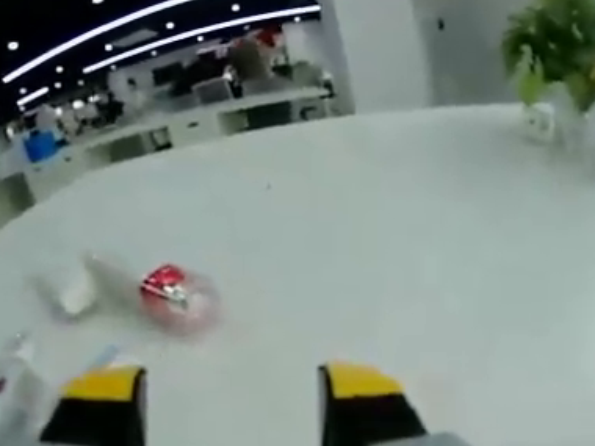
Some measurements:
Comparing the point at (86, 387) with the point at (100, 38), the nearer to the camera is the point at (86, 387).
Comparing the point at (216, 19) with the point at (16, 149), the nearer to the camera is the point at (16, 149).
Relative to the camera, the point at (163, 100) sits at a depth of 3.60 m.
